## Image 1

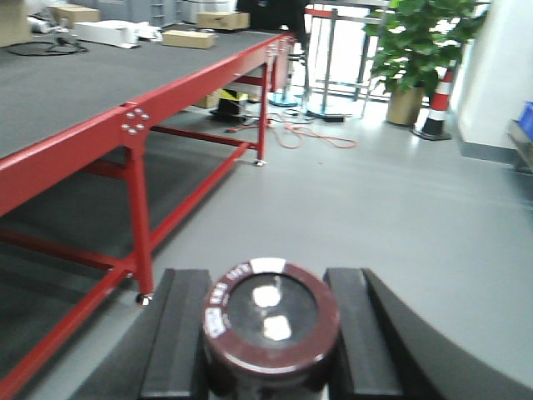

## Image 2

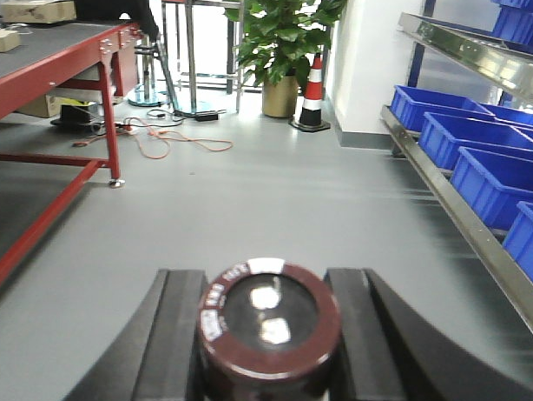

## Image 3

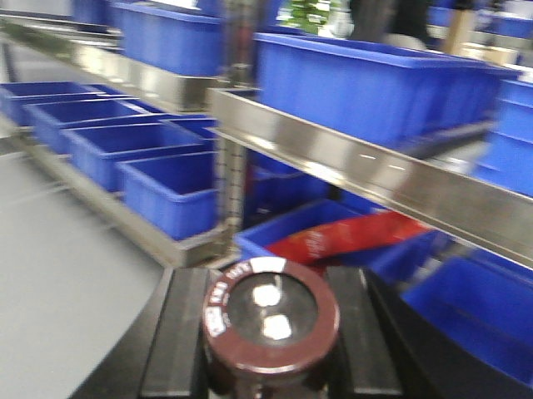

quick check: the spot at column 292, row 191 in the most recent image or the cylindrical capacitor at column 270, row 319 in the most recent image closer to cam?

the cylindrical capacitor at column 270, row 319 in the most recent image

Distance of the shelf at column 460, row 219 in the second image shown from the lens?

approx. 1.60 meters

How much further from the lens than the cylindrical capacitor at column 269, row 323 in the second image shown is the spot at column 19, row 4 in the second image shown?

approx. 1.85 meters

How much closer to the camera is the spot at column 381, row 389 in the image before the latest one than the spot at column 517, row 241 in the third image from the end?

1.94 meters

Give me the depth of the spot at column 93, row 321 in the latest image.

approx. 1.43 meters

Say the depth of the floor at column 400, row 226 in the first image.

approx. 2.10 meters

